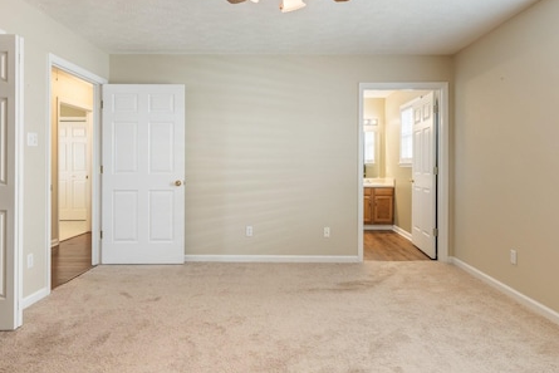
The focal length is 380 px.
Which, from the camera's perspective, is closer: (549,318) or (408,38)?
(549,318)

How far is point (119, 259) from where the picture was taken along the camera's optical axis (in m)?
4.51

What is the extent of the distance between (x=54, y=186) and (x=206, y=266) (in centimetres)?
270

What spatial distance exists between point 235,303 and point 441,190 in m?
2.85

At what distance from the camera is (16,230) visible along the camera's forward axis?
2672 millimetres

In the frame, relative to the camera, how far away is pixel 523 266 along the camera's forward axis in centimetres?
329

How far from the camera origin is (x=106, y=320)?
2.92 metres

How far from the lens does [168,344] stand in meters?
2.54

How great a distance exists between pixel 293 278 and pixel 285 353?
1594 mm

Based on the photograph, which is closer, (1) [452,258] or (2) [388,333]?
(2) [388,333]

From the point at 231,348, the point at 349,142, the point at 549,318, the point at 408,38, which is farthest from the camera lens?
the point at 349,142

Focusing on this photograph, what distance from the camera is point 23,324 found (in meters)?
2.83

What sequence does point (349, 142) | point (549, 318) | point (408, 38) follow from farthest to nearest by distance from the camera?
point (349, 142) > point (408, 38) > point (549, 318)

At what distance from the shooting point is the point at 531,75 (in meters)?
3.06

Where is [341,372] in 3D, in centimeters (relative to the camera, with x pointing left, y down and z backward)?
(-35, 105, -222)

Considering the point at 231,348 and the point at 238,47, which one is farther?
the point at 238,47

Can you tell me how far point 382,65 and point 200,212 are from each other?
2872 mm

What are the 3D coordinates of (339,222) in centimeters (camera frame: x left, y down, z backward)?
(-74, 44, -466)

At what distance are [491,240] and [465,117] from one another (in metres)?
1.41

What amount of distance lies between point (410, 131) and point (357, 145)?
6.48 ft

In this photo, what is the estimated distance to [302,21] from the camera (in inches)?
135

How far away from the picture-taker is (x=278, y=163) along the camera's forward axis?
4.61m

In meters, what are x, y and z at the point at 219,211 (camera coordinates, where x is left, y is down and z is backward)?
(0.74, 0.30, -4.64)
